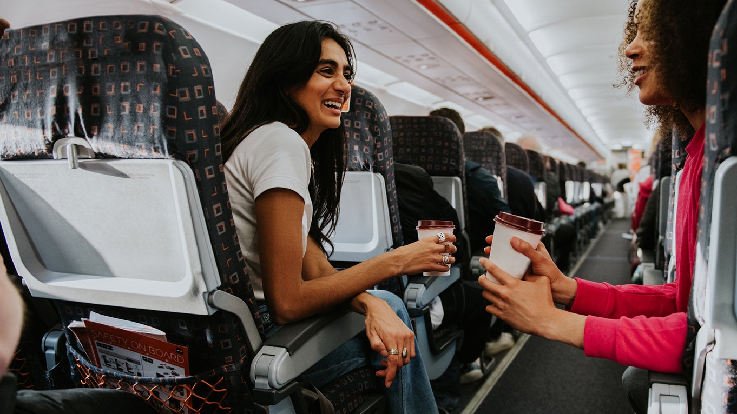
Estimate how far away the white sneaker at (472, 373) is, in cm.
298.0
